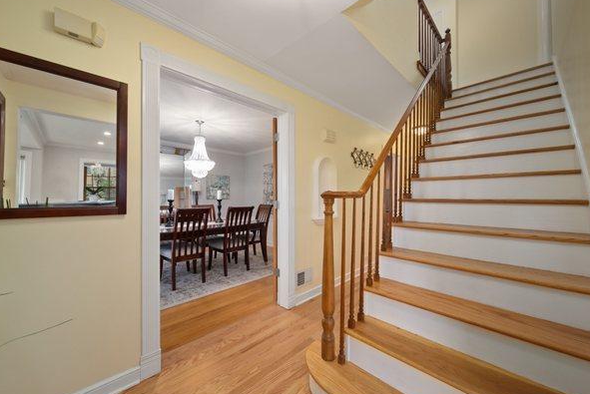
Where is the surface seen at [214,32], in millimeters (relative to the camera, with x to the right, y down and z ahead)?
(-612, -1245, 1776)

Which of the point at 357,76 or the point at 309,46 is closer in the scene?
the point at 309,46

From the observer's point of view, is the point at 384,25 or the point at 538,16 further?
the point at 538,16

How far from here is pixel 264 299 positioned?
8.70ft

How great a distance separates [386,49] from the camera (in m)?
2.22

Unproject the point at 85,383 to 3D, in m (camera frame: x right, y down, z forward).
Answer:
(-1.17, 1.04, 1.30)

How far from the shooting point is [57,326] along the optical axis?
4.01ft

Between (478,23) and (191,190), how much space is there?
21.9 feet

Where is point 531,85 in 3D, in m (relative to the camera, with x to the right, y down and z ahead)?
(2.71, -1.28, 2.70)

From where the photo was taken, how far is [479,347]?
1130 millimetres

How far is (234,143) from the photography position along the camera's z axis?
17.9ft

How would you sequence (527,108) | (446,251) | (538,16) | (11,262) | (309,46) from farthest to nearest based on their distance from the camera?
(538,16)
(527,108)
(309,46)
(446,251)
(11,262)

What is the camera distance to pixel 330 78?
246 cm

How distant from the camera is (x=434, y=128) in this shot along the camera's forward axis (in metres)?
2.79

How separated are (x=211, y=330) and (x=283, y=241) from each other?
1019mm

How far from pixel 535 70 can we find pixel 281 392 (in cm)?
441

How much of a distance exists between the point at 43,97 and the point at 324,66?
2.04 m

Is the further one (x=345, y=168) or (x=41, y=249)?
(x=345, y=168)

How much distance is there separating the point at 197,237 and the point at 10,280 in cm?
213

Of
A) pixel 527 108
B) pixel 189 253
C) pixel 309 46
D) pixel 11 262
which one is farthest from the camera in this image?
pixel 189 253

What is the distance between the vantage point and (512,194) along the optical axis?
171cm

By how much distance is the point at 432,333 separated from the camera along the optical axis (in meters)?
1.27

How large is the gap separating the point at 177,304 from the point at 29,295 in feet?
4.96
